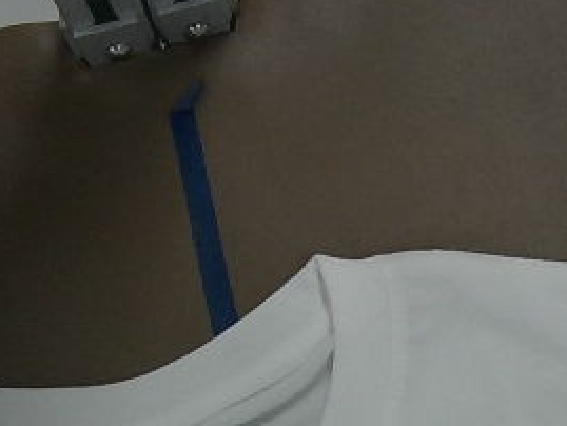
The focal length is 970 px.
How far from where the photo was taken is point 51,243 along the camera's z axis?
0.383 meters

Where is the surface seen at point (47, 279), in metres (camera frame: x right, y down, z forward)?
(-0.089, 0.025, 0.377)

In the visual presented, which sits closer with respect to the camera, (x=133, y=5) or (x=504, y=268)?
(x=504, y=268)

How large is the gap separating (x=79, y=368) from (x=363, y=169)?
130 millimetres

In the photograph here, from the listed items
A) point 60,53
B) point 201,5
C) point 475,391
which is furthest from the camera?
point 60,53

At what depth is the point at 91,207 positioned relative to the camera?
387 mm

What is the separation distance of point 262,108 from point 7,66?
110 mm

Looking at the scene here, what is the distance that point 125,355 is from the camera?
0.360m

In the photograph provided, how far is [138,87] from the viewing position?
40.6cm

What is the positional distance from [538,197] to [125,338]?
0.534ft

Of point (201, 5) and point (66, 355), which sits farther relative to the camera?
point (201, 5)

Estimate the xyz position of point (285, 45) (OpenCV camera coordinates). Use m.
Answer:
(0.001, -0.069, 0.406)

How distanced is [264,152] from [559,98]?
0.387 feet

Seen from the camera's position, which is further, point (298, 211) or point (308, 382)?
point (298, 211)

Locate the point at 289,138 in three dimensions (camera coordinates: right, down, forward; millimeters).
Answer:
(3, -29, 388)

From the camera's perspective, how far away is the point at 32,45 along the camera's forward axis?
1.381 feet

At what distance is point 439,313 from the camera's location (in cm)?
34.6

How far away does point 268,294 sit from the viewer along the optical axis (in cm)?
36.2

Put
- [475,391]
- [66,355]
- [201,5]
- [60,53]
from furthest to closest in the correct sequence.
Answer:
[60,53] > [201,5] > [66,355] > [475,391]

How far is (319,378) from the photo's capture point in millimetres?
345

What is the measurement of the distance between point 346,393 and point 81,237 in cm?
12.1

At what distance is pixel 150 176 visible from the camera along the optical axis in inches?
15.34

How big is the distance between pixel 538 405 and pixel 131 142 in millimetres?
189
